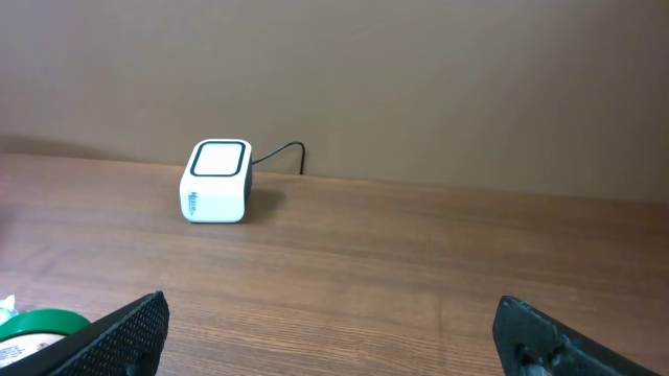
**Estimate depth: the spot at (498, 64).**
20.5 inches

**How much farther away does the spot at (208, 134) sit than the spot at (584, 271)?**
9.2 inches

**Find the distance between the spot at (390, 244) and the camera.**
17.7 inches

